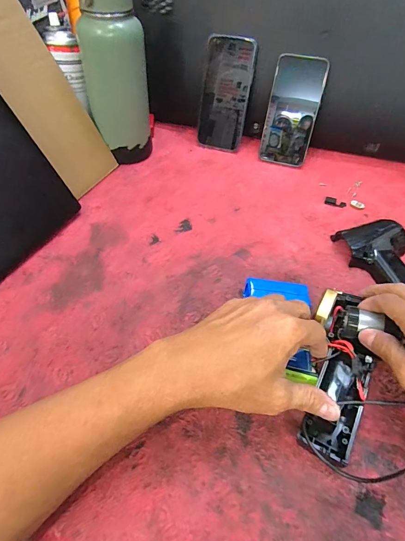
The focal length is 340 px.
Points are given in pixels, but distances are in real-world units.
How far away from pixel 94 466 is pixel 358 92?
0.591 m

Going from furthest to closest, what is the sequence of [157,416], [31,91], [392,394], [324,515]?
1. [31,91]
2. [392,394]
3. [324,515]
4. [157,416]

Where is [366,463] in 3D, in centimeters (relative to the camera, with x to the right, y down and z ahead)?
(13.0, 15.2, 27.6)

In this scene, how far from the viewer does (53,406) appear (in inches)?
9.30

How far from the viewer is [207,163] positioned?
555 millimetres

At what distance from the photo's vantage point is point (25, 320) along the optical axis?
34.7cm

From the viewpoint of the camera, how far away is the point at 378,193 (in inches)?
19.97

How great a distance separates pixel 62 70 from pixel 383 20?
45.6 cm

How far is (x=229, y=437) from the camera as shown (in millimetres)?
279

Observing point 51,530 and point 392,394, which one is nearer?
point 51,530

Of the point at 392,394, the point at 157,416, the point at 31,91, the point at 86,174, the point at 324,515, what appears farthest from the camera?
the point at 86,174

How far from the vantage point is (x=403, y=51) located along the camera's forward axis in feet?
1.537

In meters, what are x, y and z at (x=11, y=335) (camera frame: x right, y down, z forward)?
(-0.183, 0.062, 0.334)

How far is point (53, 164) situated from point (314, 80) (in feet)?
1.312

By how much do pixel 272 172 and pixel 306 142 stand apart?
72mm

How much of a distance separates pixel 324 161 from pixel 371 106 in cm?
10.8

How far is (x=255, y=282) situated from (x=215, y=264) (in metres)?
0.057

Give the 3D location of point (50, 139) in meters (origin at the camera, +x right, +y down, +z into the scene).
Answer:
(-0.198, -0.172, 0.440)

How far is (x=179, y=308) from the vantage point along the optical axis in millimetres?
363

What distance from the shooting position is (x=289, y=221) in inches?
18.16

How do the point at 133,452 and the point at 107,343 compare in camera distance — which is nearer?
the point at 133,452

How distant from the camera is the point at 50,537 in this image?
0.812 ft
